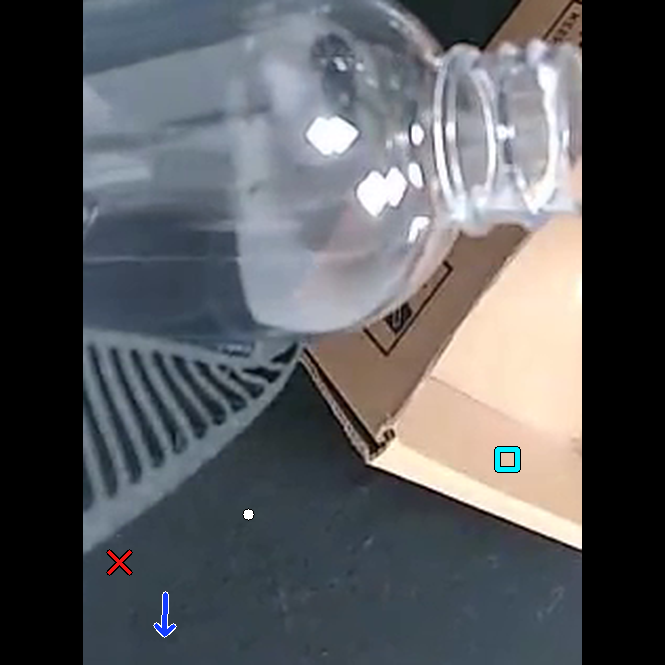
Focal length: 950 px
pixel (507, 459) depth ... 23.1 cm.
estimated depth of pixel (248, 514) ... 25.8 cm.
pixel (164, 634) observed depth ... 26.9 cm.
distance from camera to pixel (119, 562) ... 25.0 cm.
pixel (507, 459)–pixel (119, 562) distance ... 9.7 cm.
